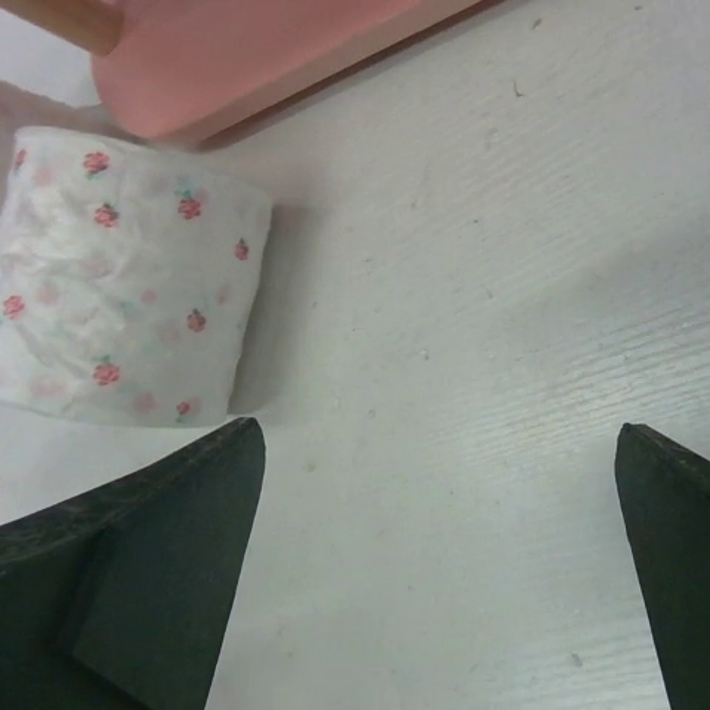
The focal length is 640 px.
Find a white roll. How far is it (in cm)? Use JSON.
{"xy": [122, 274], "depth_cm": 25.6}
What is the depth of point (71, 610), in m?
0.07
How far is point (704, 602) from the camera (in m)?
0.10
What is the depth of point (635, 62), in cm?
24.1
